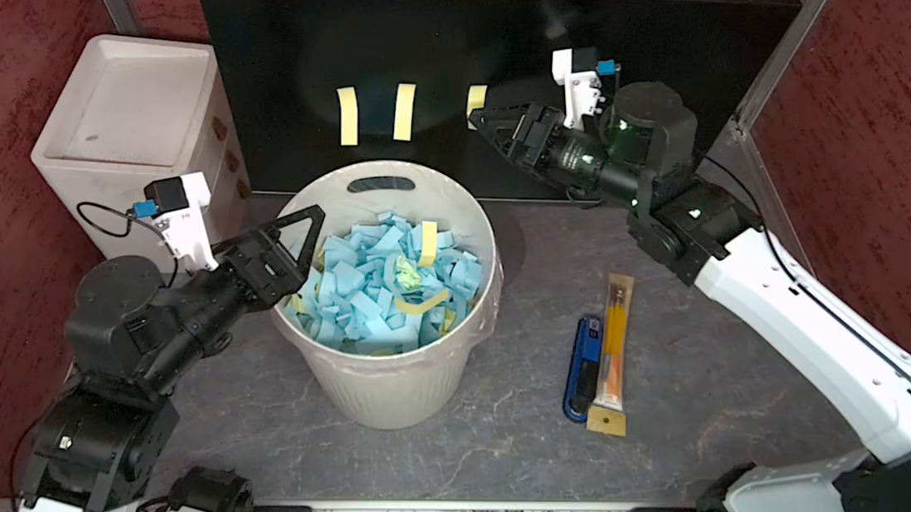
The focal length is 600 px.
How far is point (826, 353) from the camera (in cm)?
45.0
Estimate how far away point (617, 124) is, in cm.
53.5
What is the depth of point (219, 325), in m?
0.524
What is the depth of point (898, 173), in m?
0.872
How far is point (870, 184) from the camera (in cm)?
92.8
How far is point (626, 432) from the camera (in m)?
0.828
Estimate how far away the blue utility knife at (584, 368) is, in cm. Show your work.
Endpoints: (575, 420), (592, 315)
True size ≈ 15.0 cm
Size in pixels = √((592 − 575)² + (420 − 315)²) = 106 px
Depth = focal length × true size / size in pixels = 600 × 15.0 / 106 = 84.9 cm
